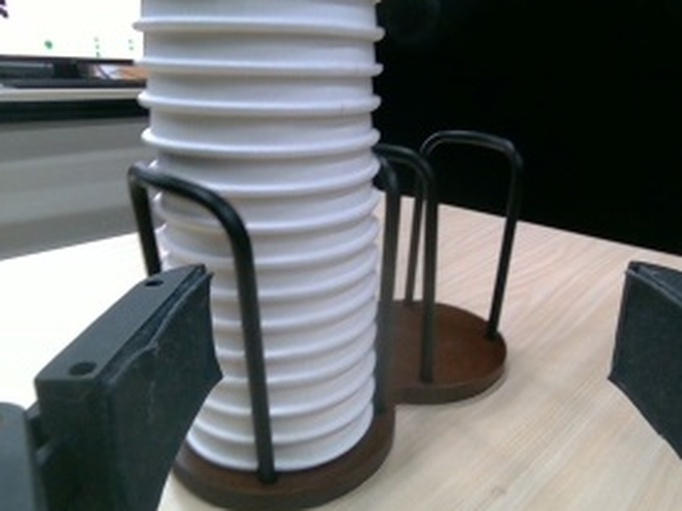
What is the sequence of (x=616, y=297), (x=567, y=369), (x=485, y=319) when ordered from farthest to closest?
(x=616, y=297) → (x=485, y=319) → (x=567, y=369)

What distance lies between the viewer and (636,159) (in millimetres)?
1089

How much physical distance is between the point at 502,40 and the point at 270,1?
125.1 centimetres

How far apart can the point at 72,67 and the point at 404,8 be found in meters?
1.008

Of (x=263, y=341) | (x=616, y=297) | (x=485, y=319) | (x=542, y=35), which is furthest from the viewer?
(x=542, y=35)

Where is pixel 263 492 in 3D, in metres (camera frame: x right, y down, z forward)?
(-0.030, 0.091, 0.205)

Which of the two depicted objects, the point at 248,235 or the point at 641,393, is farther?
the point at 248,235

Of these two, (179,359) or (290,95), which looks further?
(290,95)

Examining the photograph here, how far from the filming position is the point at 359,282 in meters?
0.209

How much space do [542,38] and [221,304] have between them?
122.1 cm

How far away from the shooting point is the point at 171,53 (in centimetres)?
16.6

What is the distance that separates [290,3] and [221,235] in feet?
0.249

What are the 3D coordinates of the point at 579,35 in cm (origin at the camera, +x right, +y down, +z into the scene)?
(51.0, -47.1, 112.5)

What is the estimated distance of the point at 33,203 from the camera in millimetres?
1404

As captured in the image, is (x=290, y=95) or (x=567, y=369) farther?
(x=567, y=369)

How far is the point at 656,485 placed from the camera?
0.224 meters

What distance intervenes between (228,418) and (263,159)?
0.102 m

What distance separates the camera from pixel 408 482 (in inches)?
8.88

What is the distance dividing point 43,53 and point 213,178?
5.623 feet

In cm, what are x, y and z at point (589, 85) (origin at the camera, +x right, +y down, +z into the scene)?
(53.4, -36.7, 113.1)

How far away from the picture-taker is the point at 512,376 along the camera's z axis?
0.303m

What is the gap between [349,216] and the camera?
190mm

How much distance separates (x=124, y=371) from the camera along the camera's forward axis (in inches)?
2.71
